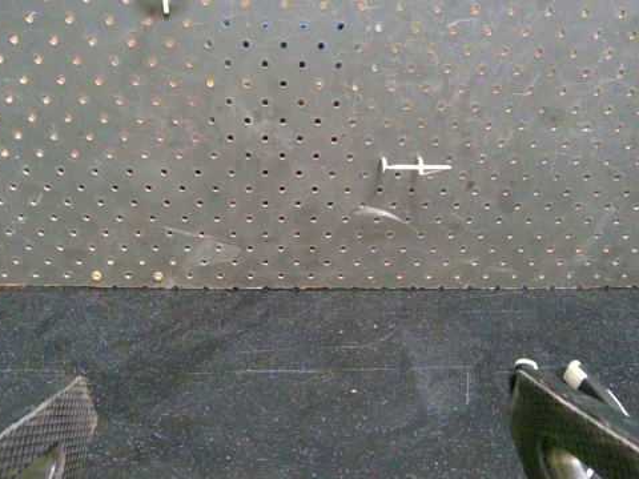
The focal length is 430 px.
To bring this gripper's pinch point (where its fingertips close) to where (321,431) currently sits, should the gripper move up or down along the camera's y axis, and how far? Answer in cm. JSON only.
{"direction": "down", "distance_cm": 8.0}

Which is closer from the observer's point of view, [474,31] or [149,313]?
[474,31]

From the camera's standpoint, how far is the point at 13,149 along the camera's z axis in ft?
1.01

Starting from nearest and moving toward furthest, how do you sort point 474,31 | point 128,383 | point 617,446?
point 617,446 → point 128,383 → point 474,31

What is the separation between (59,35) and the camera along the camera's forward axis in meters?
0.28

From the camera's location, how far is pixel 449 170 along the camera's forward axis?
34.8cm

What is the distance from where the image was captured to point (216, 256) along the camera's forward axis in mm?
360

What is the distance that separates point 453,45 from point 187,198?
0.23 m

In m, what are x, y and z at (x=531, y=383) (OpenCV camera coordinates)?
(0.043, 0.029, 0.090)

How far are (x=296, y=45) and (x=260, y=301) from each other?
201mm

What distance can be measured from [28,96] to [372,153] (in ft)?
0.83

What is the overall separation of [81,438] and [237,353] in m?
0.22

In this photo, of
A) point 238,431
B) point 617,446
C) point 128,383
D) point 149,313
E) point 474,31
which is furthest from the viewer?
point 149,313

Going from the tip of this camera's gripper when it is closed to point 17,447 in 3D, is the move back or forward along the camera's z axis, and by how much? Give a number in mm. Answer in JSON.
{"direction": "back", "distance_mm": 23}

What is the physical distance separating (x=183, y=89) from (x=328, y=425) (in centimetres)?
24.6

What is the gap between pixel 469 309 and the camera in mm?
374

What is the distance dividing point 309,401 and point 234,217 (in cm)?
15.4

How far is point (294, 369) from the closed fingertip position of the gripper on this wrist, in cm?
21.2

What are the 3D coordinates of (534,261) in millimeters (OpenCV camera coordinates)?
(189, 19, 392)

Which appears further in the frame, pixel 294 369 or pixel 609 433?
pixel 294 369

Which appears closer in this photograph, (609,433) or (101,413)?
(609,433)

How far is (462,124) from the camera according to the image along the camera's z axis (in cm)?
33.3

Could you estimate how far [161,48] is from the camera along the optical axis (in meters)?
0.29

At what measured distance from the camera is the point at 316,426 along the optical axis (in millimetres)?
263

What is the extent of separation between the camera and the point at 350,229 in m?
0.36

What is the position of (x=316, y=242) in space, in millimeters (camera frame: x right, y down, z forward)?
(-3, 3, 364)

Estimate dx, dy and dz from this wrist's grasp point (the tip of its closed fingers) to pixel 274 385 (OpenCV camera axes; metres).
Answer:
(-0.024, 0.062, 0.192)
